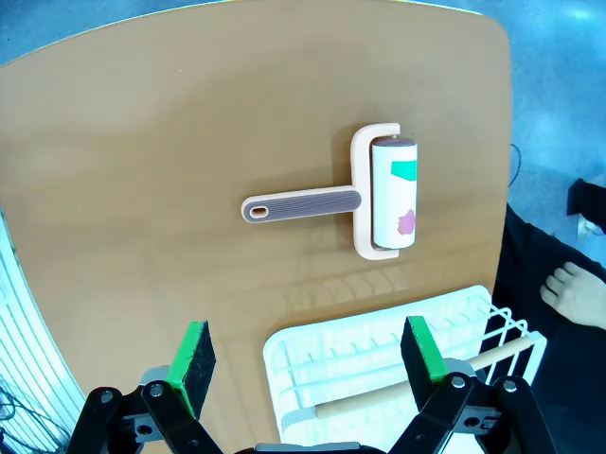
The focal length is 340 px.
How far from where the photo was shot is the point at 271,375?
38.5 centimetres

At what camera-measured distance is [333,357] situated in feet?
1.322

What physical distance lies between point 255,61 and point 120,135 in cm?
14.2

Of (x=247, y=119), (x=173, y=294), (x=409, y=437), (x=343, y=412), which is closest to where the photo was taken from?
(x=409, y=437)

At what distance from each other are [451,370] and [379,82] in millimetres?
288

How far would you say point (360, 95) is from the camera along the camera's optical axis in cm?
31.3

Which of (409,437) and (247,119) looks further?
(247,119)

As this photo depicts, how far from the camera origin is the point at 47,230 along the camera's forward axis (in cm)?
29.0

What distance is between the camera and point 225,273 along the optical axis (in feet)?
1.142

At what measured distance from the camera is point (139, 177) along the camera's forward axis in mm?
297

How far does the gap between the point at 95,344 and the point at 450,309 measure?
45.7 cm

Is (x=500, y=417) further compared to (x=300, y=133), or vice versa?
(x=300, y=133)

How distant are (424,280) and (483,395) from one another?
0.327 meters

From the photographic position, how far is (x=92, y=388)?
36.1 centimetres

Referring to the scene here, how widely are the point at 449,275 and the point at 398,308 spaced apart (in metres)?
0.080

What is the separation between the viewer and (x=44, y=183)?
0.900 ft

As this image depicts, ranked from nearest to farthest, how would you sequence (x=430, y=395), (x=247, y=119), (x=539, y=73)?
(x=430, y=395) → (x=247, y=119) → (x=539, y=73)

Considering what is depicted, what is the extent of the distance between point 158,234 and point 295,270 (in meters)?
0.147

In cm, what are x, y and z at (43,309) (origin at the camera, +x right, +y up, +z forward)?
(-30.6, -9.1, 31.5)

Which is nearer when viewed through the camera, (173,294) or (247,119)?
(247,119)

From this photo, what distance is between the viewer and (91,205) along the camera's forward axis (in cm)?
29.4

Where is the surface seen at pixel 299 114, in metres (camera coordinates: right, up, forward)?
(-0.003, 0.110, 0.309)

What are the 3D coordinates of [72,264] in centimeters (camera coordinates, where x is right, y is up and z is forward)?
(-24.5, -3.4, 30.8)
